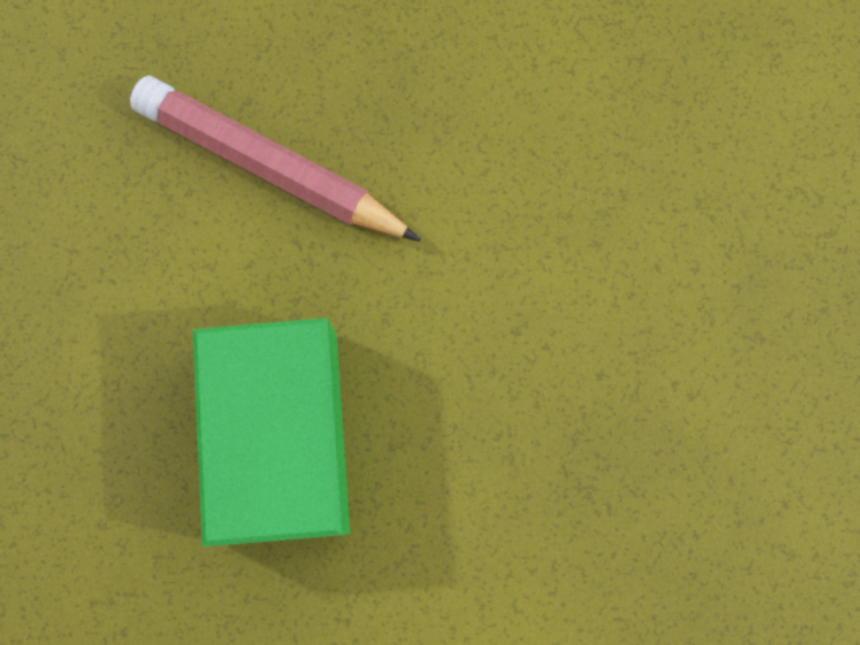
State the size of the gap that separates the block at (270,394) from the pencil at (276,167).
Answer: 3 cm
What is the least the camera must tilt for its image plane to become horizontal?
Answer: 10 deg
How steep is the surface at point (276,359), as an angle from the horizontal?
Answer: 0 deg
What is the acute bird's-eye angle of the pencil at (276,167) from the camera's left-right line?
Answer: 29 deg
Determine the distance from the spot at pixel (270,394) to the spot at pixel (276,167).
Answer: 7 cm
